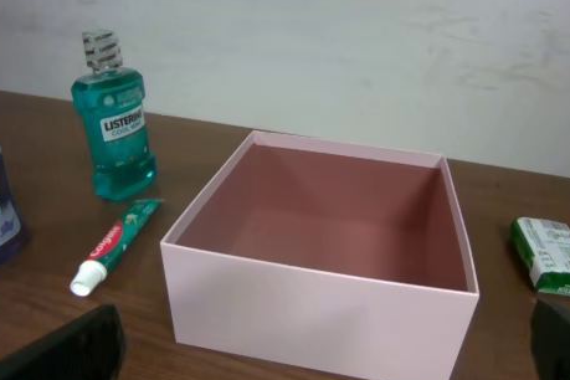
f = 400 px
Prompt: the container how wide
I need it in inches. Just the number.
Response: 7.5

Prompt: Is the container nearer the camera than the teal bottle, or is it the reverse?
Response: container

